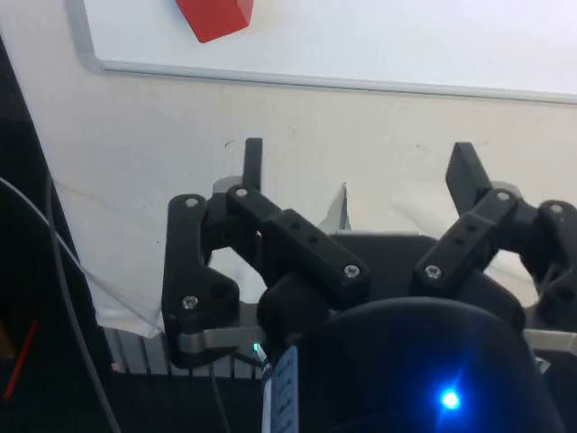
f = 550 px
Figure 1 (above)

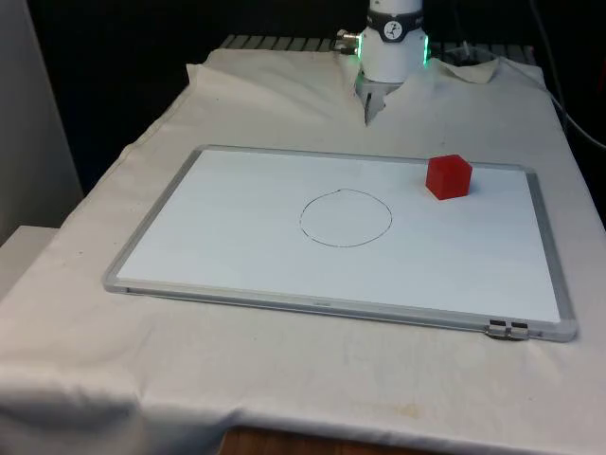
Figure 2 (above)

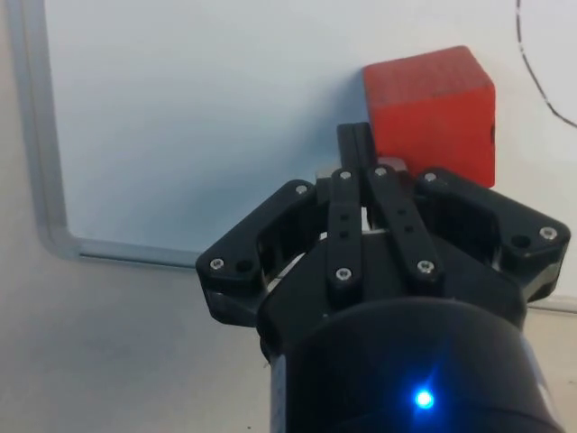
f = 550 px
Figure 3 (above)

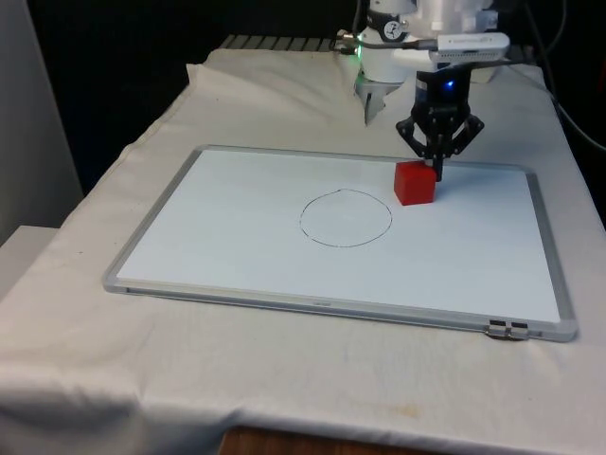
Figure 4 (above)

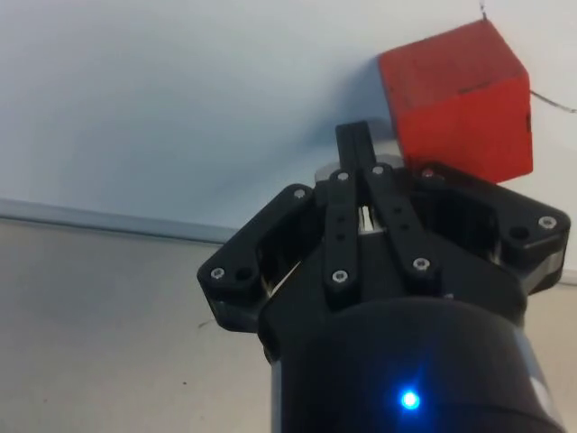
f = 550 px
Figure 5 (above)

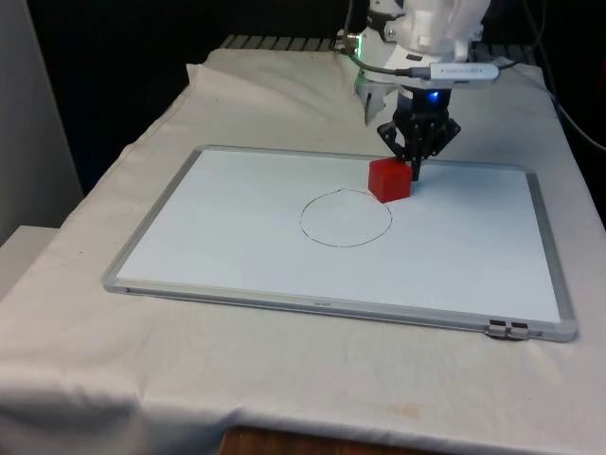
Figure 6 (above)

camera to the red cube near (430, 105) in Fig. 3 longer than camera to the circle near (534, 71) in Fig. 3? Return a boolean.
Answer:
False
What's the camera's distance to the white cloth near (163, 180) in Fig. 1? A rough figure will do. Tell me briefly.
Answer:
70 cm, roughly.
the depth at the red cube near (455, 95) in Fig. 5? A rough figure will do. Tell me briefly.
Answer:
It's 20 cm away.
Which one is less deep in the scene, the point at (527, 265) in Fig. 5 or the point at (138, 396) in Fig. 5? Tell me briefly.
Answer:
The closer one is the point at (527, 265) in Fig. 5.
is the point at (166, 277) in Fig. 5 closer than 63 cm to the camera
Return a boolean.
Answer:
True
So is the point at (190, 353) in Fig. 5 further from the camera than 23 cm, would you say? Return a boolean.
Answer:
True
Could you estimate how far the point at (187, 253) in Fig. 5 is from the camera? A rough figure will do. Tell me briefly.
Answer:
The camera is 34 cm from the point at (187, 253) in Fig. 5.
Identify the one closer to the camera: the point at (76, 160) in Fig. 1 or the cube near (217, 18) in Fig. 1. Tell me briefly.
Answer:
the cube near (217, 18) in Fig. 1
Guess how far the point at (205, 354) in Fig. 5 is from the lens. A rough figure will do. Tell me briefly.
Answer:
About 42 cm.
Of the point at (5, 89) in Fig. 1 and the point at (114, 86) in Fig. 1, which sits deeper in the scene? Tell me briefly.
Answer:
The point at (5, 89) in Fig. 1 lies farther out.
